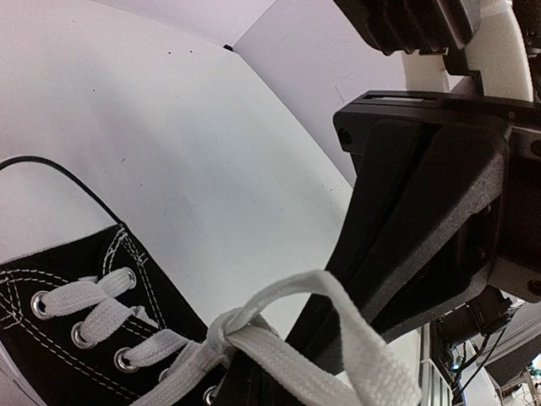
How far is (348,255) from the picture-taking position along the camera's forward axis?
0.237ft

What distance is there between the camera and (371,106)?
0.10 meters

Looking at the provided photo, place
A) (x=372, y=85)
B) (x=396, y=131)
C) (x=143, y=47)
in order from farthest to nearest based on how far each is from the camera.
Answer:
(x=372, y=85)
(x=143, y=47)
(x=396, y=131)

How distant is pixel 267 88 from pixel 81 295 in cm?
62.3

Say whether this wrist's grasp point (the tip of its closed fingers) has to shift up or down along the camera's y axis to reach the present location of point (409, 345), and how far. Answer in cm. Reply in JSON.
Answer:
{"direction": "down", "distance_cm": 15.5}

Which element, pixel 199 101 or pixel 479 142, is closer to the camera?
pixel 479 142

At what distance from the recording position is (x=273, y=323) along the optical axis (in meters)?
0.20

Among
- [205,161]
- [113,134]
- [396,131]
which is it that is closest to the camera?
[396,131]

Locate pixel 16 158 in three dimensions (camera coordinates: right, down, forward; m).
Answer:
(-0.106, -0.017, 0.092)

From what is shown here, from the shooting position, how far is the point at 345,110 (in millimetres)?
109

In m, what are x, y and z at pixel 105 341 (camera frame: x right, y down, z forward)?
(-0.052, 0.047, 0.077)

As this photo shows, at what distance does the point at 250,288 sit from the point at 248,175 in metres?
0.14

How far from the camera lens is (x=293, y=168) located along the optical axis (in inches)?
16.54

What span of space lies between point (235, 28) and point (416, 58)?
699 mm

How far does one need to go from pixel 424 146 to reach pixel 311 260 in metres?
0.23

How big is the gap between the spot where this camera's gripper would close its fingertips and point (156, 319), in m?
0.05

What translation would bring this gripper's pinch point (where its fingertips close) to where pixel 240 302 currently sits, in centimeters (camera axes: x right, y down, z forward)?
(-1.6, 2.0, 9.6)

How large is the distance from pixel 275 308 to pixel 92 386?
0.514ft

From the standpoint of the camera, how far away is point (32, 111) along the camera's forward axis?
0.497 ft

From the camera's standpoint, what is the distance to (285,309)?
21.6cm

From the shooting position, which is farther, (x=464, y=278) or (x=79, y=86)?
(x=79, y=86)

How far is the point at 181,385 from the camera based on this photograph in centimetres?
7.3

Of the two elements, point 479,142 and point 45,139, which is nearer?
point 479,142

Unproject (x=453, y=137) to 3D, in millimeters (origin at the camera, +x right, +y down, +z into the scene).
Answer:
(52, -16, 66)

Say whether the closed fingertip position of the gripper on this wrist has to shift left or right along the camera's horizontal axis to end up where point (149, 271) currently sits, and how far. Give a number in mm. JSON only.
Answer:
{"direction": "left", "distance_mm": 52}

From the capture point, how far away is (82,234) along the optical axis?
0.10 m

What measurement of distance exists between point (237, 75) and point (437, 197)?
0.54 meters
